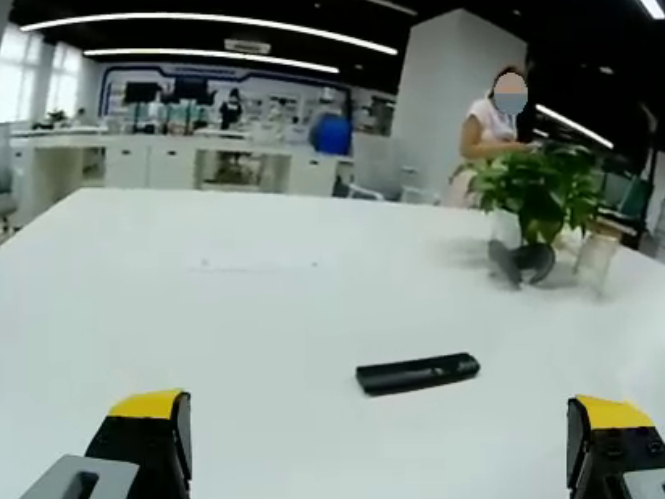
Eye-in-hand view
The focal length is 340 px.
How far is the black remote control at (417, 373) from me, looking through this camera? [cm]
35.5 centimetres.
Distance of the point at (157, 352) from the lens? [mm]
345 millimetres.
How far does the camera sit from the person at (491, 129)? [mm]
1409 millimetres.
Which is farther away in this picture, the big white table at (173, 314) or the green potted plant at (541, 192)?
The green potted plant.
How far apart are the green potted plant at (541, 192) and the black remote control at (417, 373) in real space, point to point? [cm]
52.8 centimetres.
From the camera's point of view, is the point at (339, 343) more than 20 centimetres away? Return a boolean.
True
